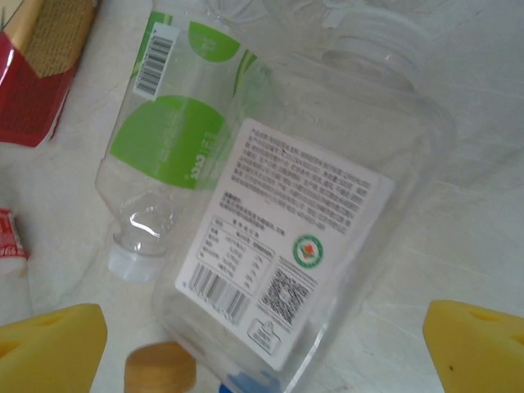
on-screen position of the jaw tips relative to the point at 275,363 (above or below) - above
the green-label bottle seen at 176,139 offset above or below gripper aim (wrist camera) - up: 1.2 in
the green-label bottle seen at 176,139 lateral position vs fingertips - left: 1.6 in
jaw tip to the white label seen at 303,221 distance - 1.7 in
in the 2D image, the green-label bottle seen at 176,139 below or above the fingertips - above
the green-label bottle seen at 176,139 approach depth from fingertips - 3.0 in
